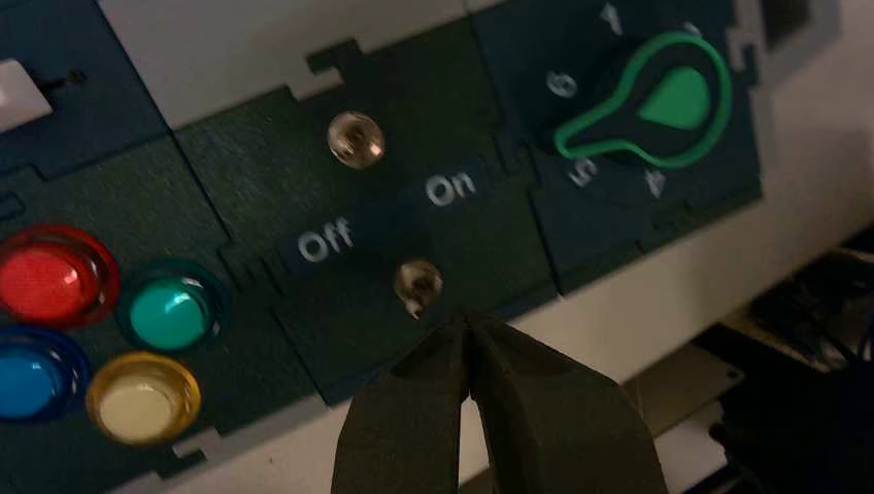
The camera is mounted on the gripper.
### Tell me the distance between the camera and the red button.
approximately 128 mm

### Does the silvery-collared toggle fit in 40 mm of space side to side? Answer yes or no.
yes

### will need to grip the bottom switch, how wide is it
approximately 18 mm

